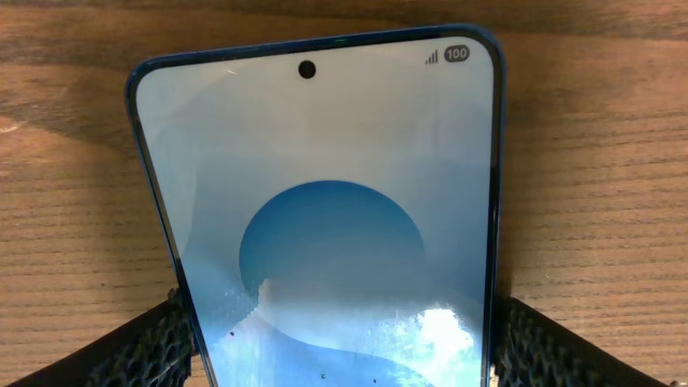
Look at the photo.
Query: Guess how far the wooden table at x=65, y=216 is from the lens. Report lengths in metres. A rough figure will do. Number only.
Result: 0.09
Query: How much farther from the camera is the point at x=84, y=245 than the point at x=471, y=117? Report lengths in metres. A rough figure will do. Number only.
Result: 0.02
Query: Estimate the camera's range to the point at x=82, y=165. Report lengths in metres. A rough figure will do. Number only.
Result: 0.08
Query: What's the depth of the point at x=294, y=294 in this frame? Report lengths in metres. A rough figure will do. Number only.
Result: 0.08
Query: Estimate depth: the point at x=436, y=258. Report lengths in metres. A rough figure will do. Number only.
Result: 0.08
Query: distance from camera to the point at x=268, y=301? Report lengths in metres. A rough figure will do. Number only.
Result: 0.08
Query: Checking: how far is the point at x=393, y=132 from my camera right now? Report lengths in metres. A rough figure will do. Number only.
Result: 0.07
